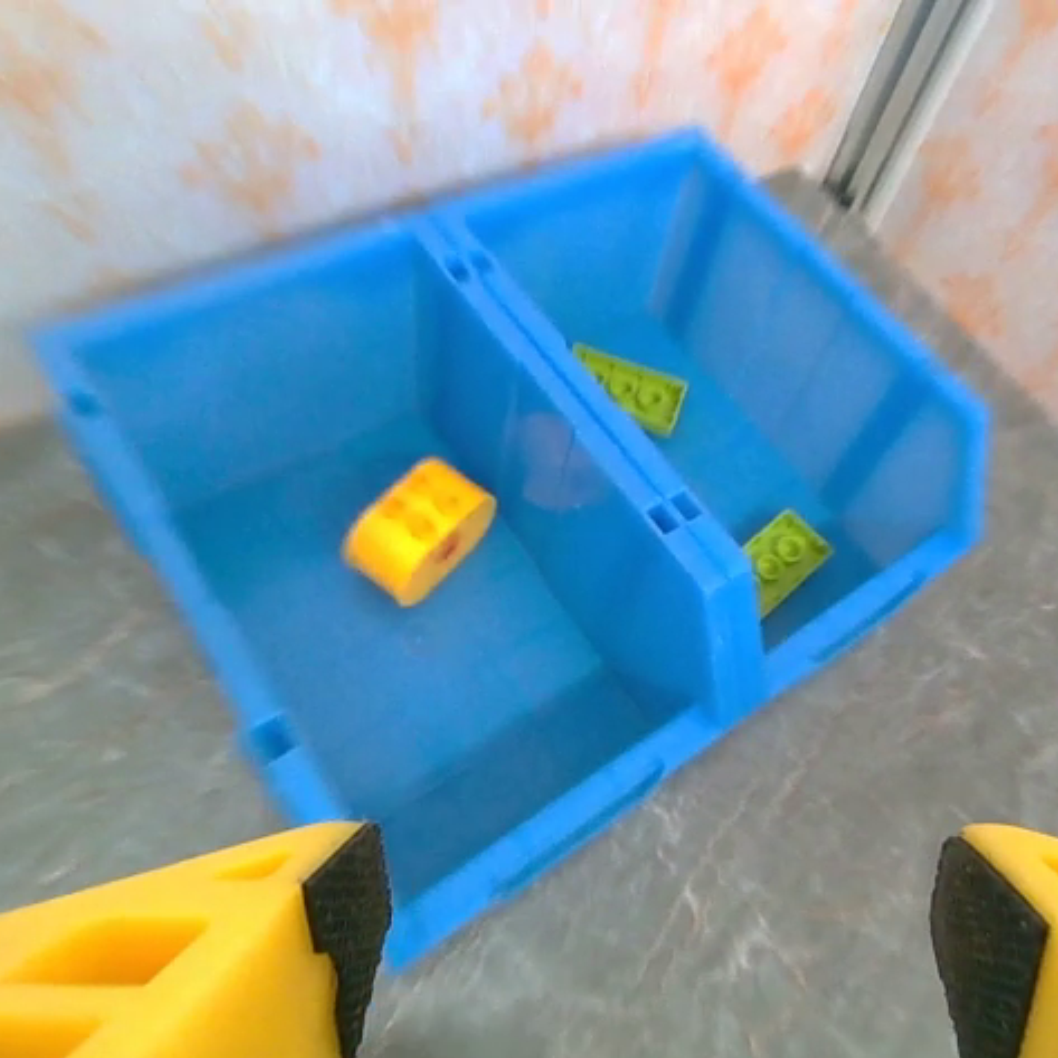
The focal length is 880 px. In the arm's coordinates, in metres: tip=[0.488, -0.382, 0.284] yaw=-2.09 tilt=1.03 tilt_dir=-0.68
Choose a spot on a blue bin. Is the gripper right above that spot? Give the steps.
Blue bin: at (247, 401)
Going straight down, the gripper lands at: (483, 1021)
Error right in the image ≈ -0.123 m
Error up in the image ≈ 0.223 m
Image right, in the arm's axes = (cos(yaw), sin(yaw)) = (cos(-2.09), sin(-2.09)) = (-0.496, -0.868)
Image up, in the arm's axes = (-sin(yaw), cos(yaw)) = (0.868, -0.496)
Move = error right × image right + error up × image up = -0.123 × (-0.496, -0.868) + 0.223 × (0.868, -0.496) = (0.255, -0.004) m
New position = tip + move = (0.488, -0.382) + (0.255, -0.004) = (0.743, -0.386) m
Length of the move = √(0.255² + (-0.004)²) = 0.255 m
Lined up (within 0.02 m)? 0.255 ≥ 0.02, so no
